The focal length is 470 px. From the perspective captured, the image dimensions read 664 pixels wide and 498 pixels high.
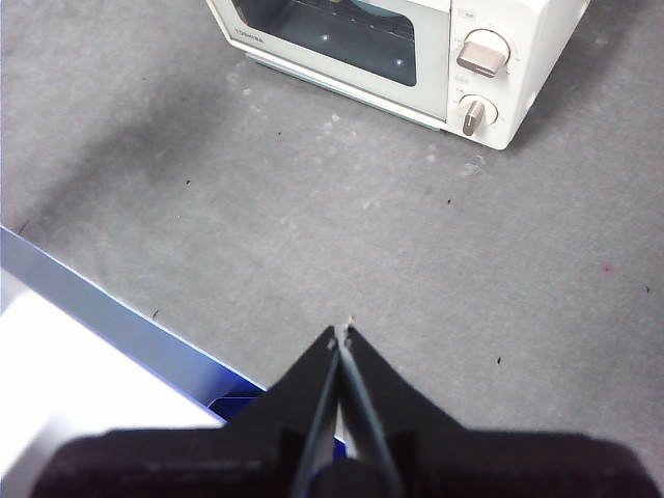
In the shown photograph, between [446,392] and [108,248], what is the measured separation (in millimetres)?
398

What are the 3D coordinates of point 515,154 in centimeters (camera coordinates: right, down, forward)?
(18.3, -9.8, 49.1)

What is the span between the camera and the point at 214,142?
56.4 centimetres

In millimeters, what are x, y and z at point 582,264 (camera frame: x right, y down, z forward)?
(226, 15, 439)

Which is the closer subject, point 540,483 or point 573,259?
point 540,483

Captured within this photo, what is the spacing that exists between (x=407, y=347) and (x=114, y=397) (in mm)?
295

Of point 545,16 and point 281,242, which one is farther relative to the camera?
point 281,242

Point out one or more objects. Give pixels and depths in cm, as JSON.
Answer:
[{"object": "oven", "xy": [415, 53], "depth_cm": 41.7}]

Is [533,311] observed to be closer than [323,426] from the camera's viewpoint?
No

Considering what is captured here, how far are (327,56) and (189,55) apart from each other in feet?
0.76

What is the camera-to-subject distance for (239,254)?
0.51 m

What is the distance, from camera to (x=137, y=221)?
1.776ft

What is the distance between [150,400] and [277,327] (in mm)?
144

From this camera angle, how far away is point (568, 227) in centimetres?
45.3

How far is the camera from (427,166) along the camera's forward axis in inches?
19.83

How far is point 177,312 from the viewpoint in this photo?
49.2cm

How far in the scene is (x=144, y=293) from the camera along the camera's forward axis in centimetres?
50.6

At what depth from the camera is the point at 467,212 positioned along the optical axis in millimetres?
477
